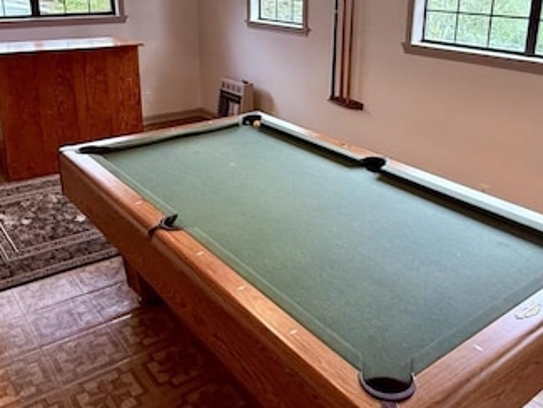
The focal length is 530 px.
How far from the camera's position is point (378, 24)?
388cm

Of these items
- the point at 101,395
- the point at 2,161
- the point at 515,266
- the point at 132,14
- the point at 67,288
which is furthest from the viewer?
the point at 132,14

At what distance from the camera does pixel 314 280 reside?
1633 mm

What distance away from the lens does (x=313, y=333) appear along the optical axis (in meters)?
1.37

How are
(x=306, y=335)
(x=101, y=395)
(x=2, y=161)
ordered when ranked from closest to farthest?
(x=306, y=335), (x=101, y=395), (x=2, y=161)

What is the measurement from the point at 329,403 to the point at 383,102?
127 inches

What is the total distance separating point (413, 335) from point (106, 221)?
1368 millimetres

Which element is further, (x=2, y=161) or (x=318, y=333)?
(x=2, y=161)

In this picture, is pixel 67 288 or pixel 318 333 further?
pixel 67 288

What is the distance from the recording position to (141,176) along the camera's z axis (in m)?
2.39

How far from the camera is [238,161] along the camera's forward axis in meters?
2.56

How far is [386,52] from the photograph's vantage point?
3899 millimetres

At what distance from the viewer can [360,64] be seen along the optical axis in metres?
4.16

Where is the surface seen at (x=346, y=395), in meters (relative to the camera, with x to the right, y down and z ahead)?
(0.16, 0.39, 1.17)

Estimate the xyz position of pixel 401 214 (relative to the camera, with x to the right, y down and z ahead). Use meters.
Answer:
(0.49, 0.03, 2.03)

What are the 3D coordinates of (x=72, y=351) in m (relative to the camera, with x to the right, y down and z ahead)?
(-0.91, 0.66, 2.57)

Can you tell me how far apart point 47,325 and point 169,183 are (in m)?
1.05

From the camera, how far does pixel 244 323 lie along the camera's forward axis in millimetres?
1427

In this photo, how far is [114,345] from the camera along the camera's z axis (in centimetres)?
261

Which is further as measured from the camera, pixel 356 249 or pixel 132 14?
pixel 132 14

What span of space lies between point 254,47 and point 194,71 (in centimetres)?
114

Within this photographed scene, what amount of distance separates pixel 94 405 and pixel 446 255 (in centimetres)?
153

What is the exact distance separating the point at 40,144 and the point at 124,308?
215 cm
